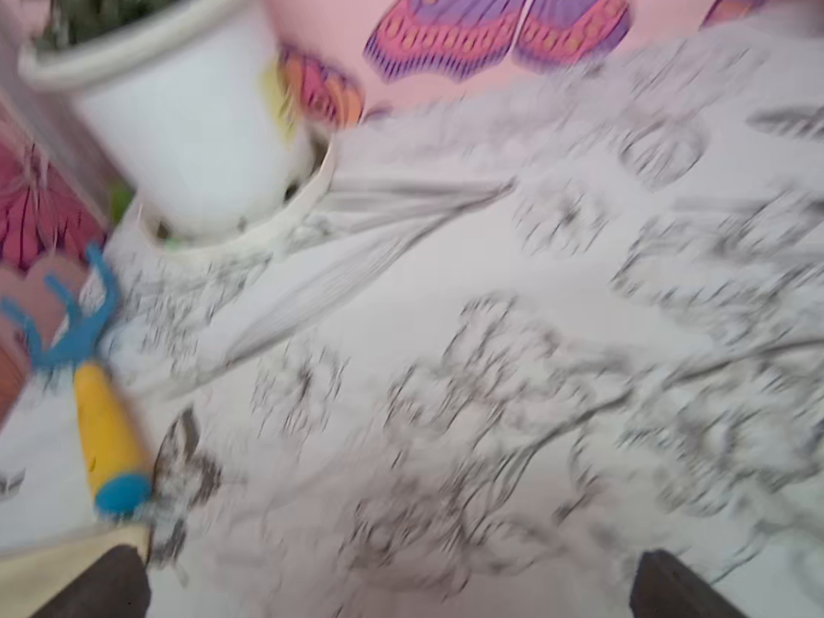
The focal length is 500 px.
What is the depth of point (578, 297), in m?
0.252
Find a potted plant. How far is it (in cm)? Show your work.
Position in the image: (156, 46)
Opposite edges: (31, 84), (266, 16)
Apparent size = sqrt((266 - 31)^2 + (84 - 16)^2) = 245 px
Physical size: about 14.2 cm
Distance = focal length * physical size / apparent size = 500 * 14.2 / 245 = 29.0 cm
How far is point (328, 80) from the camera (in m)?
0.447
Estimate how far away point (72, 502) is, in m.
0.257
